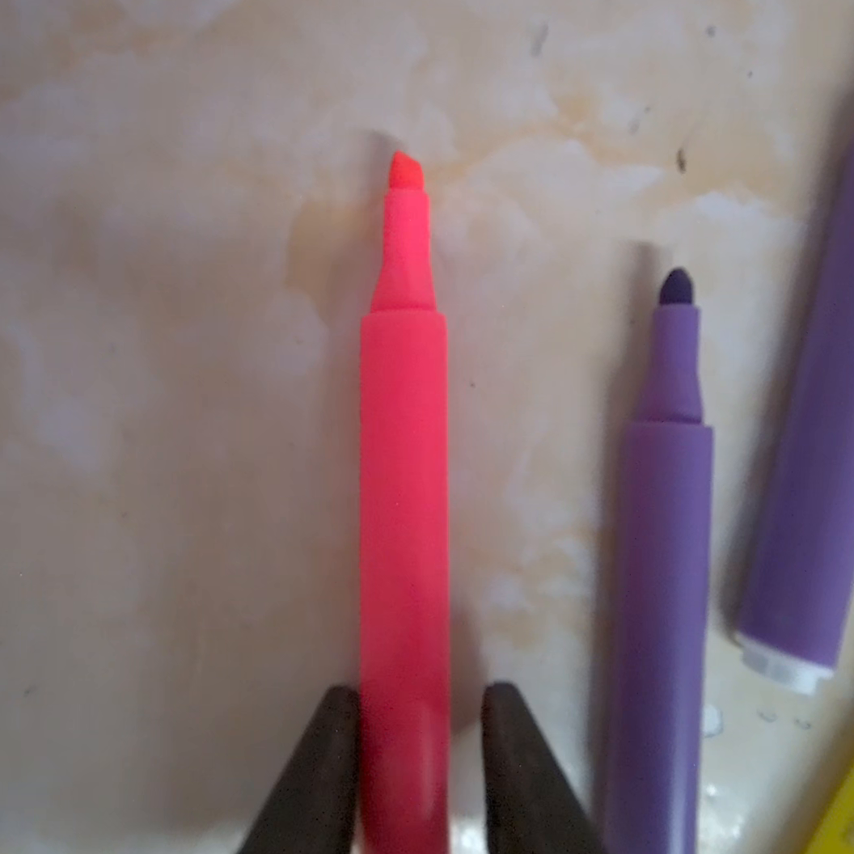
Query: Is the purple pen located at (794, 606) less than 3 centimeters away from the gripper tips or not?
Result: No.
